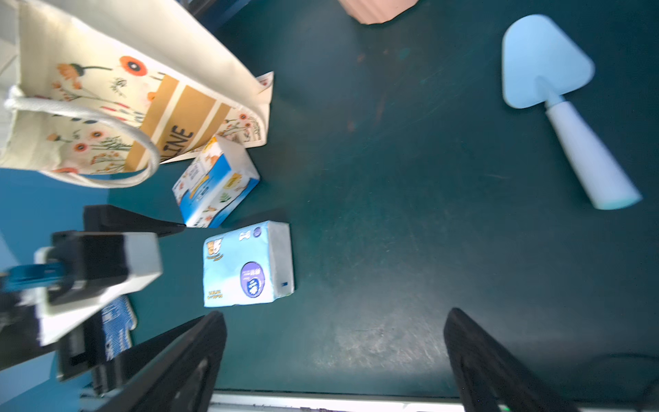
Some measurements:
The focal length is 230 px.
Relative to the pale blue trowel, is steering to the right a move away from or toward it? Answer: toward
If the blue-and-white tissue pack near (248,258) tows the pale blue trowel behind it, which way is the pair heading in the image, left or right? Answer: left
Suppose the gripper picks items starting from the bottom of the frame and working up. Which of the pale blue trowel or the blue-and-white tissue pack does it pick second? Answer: the pale blue trowel
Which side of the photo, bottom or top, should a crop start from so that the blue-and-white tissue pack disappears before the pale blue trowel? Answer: bottom
